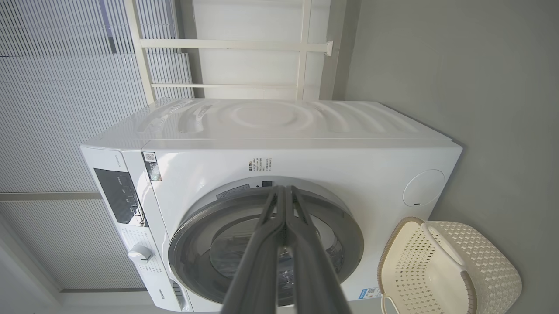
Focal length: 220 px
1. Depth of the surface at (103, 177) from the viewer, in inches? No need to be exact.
17in.
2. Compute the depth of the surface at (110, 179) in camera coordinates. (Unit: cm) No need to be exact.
44cm.
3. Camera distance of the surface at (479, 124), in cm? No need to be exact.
45cm, roughly.
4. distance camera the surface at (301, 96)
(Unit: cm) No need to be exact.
I'd say 129cm.
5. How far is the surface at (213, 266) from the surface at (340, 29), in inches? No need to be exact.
I'd say 46in.
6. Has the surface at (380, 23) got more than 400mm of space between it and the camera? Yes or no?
Yes
